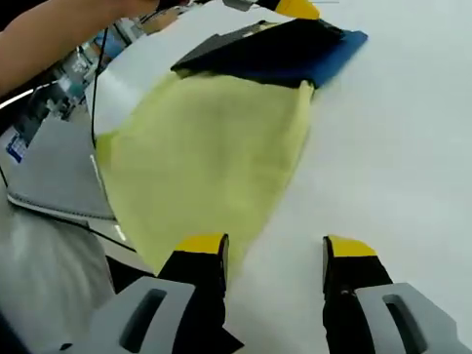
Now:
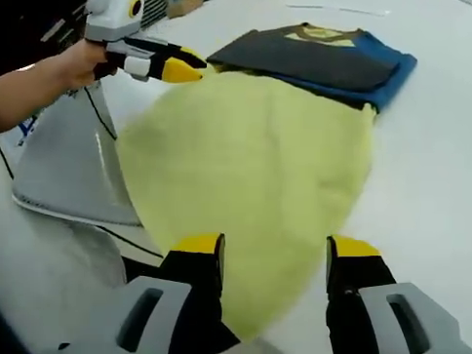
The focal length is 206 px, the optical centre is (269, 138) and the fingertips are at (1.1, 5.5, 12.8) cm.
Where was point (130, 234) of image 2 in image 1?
[106, 229]
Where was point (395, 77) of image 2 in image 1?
[339, 53]
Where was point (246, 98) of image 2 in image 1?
[202, 97]
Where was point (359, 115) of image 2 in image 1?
[295, 93]
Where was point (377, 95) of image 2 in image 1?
[316, 71]
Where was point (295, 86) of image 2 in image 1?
[242, 78]
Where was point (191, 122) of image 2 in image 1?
[160, 127]
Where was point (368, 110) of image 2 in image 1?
[304, 87]
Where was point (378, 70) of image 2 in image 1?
[322, 50]
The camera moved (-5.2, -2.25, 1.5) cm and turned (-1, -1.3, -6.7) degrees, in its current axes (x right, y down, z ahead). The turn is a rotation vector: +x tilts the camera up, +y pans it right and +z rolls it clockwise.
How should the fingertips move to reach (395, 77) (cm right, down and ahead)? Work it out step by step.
Same point in image 1: (339, 53)
Lens distortion: too large to triangulate
Depth by eye ≈ 21.1 cm
Right of the camera ≈ 15.4 cm
Down from the camera ≈ -7.5 cm
From the fingertips = (right, down, depth) − fingertips = (15.4, -7.5, 21.1) − (1.1, 5.5, 12.8) = (14.3, -13.0, 8.3) cm
Would closing now pinch that exact spot? no
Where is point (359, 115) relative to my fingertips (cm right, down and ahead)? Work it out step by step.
Same point in image 1: (295, 93)
Lens distortion: too large to triangulate
Depth by eye ≈ 19.3 cm
Right of the camera ≈ 9.0 cm
Down from the camera ≈ -2.3 cm
From the fingertips = (right, down, depth) − fingertips = (9.0, -2.3, 19.3) − (1.1, 5.5, 12.8) = (7.9, -7.8, 6.5) cm
Would closing now pinch that exact spot? no
